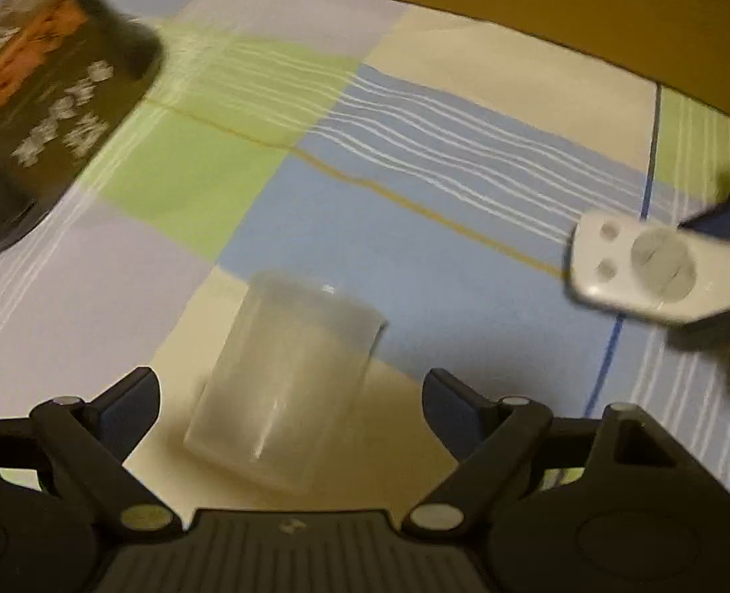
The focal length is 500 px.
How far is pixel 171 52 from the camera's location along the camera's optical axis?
29.2cm

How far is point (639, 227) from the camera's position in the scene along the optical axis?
18.1cm

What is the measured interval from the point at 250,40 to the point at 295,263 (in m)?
0.171

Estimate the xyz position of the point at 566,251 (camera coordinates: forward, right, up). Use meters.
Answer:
(0.205, 0.089, 0.018)

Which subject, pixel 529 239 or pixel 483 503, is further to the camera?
pixel 529 239

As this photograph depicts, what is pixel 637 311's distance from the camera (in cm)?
17.3

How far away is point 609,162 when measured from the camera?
22.1 cm

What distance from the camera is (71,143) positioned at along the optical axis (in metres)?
0.242

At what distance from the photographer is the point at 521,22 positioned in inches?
10.12

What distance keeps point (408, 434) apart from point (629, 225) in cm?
12.1

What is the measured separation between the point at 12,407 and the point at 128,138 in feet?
0.556

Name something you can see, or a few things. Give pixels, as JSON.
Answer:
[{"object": "clear plastic cup", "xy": [284, 383]}]

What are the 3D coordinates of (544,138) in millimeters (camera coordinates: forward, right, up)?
(230, 93, 77)

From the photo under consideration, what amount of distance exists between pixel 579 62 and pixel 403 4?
0.397 feet

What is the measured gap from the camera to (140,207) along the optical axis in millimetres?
237

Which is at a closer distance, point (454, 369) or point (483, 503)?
point (483, 503)

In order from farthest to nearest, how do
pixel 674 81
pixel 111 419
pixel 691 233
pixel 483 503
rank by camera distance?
pixel 674 81, pixel 691 233, pixel 111 419, pixel 483 503

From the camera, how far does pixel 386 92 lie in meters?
0.253
